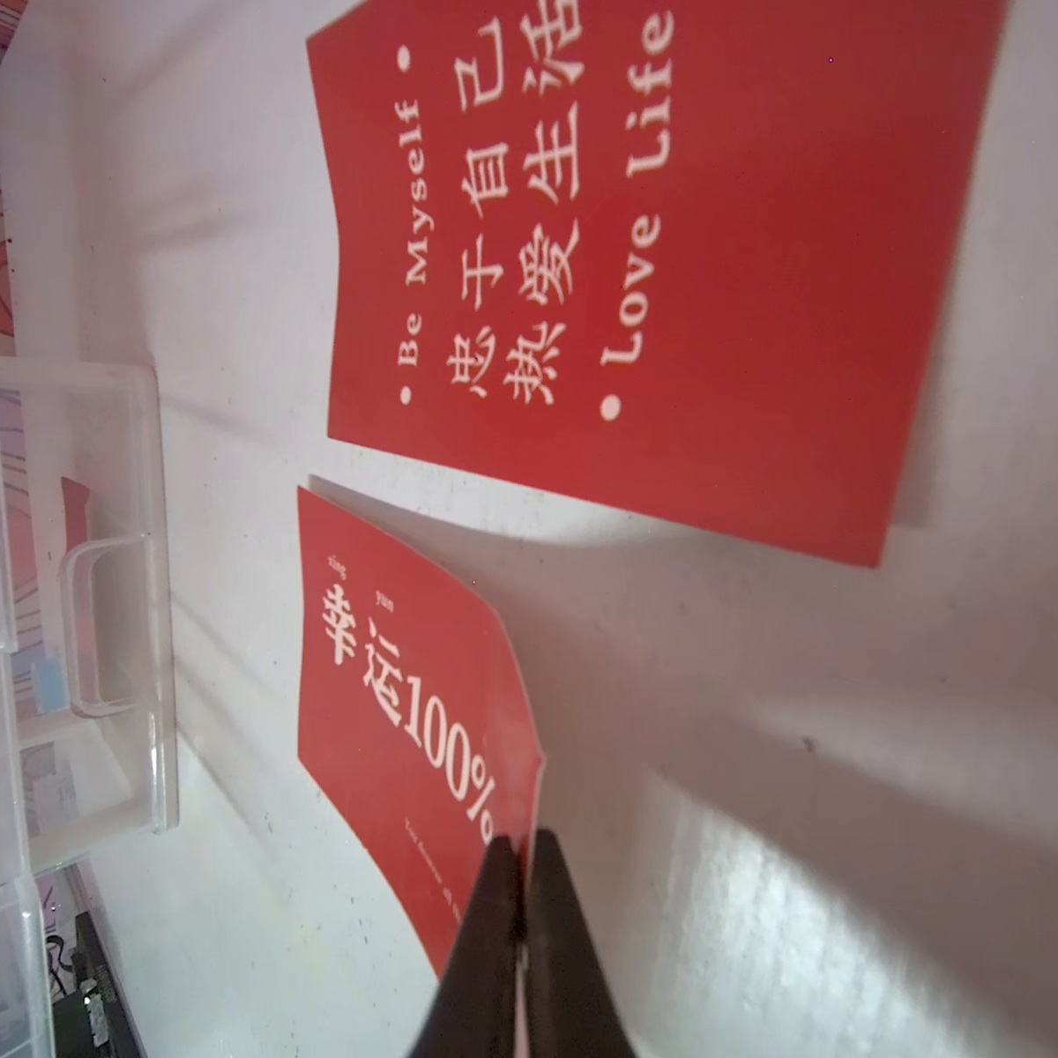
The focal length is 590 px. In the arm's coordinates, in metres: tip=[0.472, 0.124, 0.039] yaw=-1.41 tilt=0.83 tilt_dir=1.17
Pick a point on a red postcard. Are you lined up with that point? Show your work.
Red postcard: at (647, 200)
Where the gripper would land if lowered vertically: (622, 804)
Gap right in the image ~ 0.007 m
Gap up in the image ~ 0.101 m
Image right, in the arm's axes = (cos(yaw), sin(yaw)) = (cos(-1.41), sin(-1.41)) = (0.160, -0.987)
Image up, in the arm's axes = (-sin(yaw), cos(yaw)) = (0.987, 0.160)
Move = gap right * image right + gap up * image up = 0.007 * (0.160, -0.987) + 0.101 * (0.987, 0.160) = (0.101, 0.009) m
New position = tip + move = (0.472, 0.124) + (0.101, 0.009) = (0.573, 0.133) m
Distance to move = sqrt(0.101**2 + 0.009**2) = 0.101 m
Lined up (within 0.02 m)? 0.101 >= 0.02, so no
